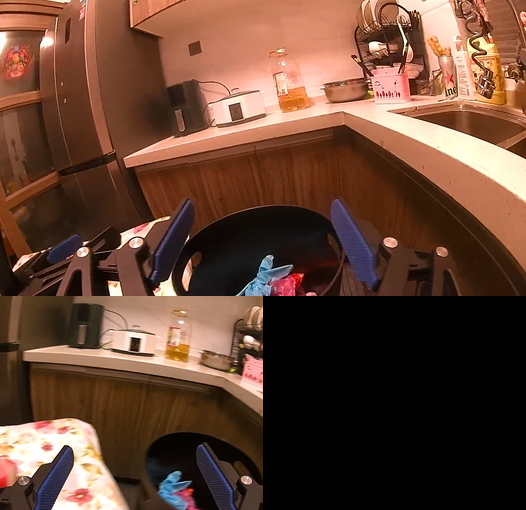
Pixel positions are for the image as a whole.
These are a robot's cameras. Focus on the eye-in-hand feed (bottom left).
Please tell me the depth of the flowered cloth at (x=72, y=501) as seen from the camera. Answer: around 0.23 m
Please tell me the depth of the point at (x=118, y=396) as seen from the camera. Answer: around 0.76 m
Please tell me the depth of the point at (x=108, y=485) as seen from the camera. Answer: around 0.28 m
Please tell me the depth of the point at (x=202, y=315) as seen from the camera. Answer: around 1.09 m
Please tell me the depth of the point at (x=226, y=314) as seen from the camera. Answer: around 1.06 m
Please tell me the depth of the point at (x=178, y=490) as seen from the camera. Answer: around 0.36 m
